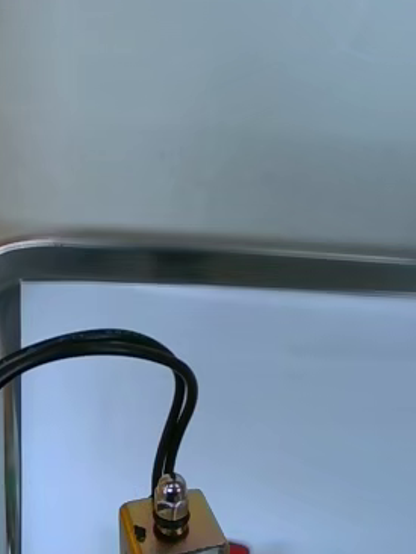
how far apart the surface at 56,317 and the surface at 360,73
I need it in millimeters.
127mm

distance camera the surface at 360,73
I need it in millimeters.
197mm

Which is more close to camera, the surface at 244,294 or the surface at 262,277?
the surface at 262,277

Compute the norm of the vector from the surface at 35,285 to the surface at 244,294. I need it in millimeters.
73mm

